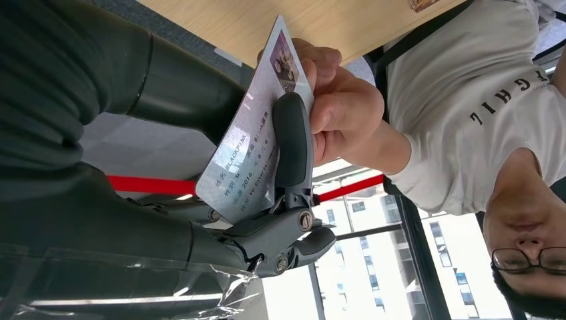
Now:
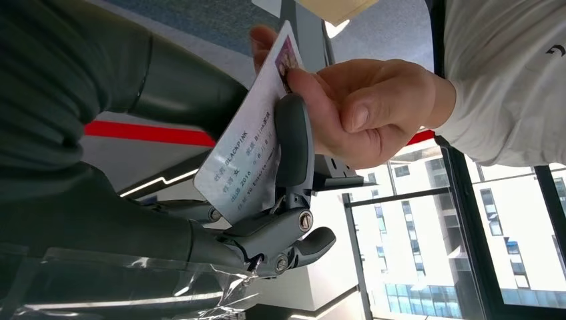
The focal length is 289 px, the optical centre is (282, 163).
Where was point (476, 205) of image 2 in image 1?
[426, 238]
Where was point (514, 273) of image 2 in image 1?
[465, 303]
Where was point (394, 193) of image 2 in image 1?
[352, 229]
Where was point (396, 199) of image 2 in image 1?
[354, 236]
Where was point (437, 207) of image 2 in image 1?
[392, 241]
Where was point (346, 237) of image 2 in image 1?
[306, 274]
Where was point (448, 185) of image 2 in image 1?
[400, 221]
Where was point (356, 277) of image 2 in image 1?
[317, 316]
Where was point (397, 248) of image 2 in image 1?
[357, 284]
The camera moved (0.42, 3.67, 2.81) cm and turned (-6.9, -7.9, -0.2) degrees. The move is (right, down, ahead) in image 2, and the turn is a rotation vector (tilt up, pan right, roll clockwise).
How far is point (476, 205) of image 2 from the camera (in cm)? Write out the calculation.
Same point in image 1: (426, 238)
Lens distortion: small
Without the rotation = (426, 238) rotated by (6.9, 7.9, 0.2) degrees = (475, 207)
Parallax in y = 207 - 205 = 2 px, too small to triangulate
Estimated depth ≈ 299.9 cm
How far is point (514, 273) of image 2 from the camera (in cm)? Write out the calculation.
Same point in image 1: (465, 303)
Lens distortion: small
Without the rotation = (465, 303) rotated by (6.9, 7.9, 0.2) degrees = (514, 275)
Parallax in y = 275 - 273 = 2 px, too small to triangulate
Estimated depth ≈ 278.5 cm
